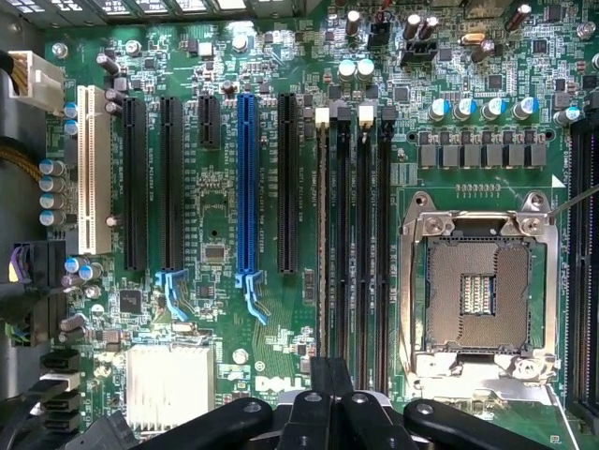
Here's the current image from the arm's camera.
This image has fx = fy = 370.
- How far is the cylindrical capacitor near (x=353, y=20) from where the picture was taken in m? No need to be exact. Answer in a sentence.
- Measured from the camera, the cylindrical capacitor near (x=353, y=20) is 0.18 meters away.
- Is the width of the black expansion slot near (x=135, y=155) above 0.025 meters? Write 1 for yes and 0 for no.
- 0
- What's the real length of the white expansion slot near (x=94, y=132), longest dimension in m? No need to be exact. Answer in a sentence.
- Measured end to end, the white expansion slot near (x=94, y=132) is approximately 0.09 meters.
